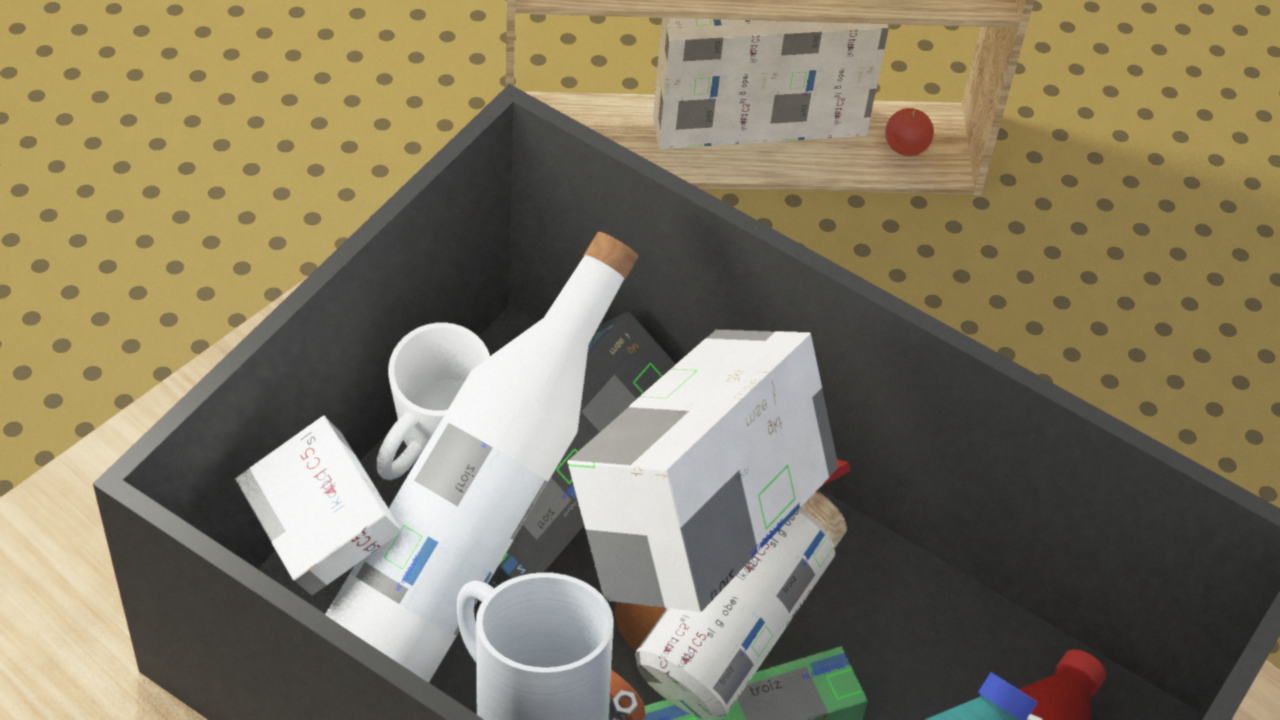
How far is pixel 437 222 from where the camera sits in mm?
1461

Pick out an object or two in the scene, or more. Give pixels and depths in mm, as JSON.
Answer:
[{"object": "box", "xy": [704, 468], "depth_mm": 1231}, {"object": "mug", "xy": [428, 385], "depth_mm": 1500}]

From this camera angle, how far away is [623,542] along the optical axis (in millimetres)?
1241

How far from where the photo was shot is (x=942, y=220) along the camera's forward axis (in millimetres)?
2959

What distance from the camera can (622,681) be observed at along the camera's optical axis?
134.6cm

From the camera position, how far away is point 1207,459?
274.7cm

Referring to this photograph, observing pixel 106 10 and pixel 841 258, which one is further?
pixel 106 10

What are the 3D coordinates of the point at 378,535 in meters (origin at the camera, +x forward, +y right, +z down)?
(1.331, -0.157, 0.105)

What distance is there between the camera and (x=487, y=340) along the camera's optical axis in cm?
161.9

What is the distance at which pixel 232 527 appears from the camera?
142.6 centimetres

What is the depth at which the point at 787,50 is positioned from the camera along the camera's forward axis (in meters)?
2.87

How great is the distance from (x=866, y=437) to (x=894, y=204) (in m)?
1.52

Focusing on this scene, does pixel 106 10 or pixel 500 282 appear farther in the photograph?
pixel 106 10

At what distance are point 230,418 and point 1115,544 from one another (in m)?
0.56

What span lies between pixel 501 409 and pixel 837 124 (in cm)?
172.8

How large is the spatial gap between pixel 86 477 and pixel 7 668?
0.503ft

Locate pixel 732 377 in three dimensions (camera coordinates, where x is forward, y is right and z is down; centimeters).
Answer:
(129.0, 5.4, 1.0)

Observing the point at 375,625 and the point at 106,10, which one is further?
the point at 106,10
